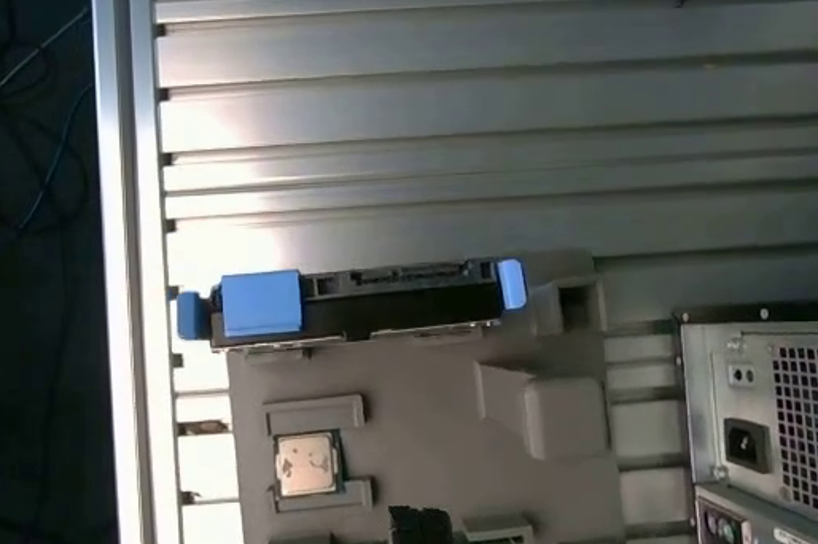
Find the square processor chip. Give the pixel, then the depth in centimeters. [307, 463], 34.8 cm
Does this frame include the beige holder? Answer yes or no. Yes
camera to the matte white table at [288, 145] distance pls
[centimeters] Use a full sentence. I don't see any matte white table in this image.
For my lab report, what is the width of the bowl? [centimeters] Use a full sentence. This image doesn't seem to have a bowl in it.
Point to a ribbed metal table, then give the depth in centimeters. [424, 96], 37.5 cm
